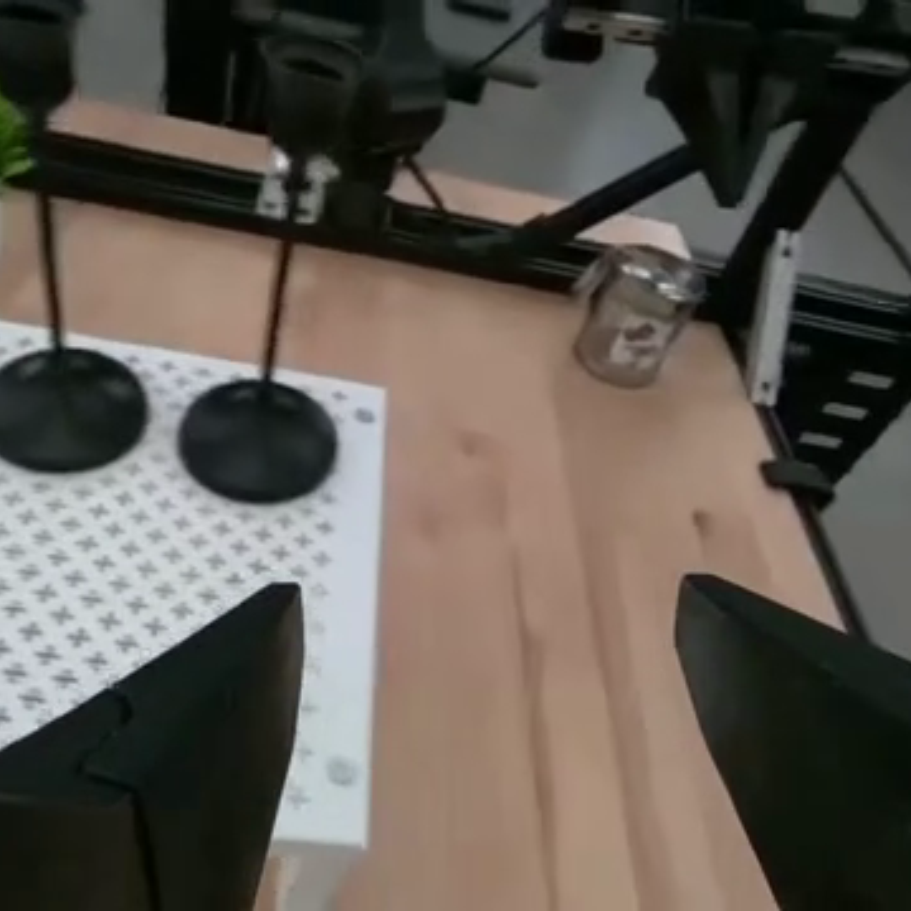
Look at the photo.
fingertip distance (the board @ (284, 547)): 22.1 cm
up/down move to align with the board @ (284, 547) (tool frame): 8.5 cm down
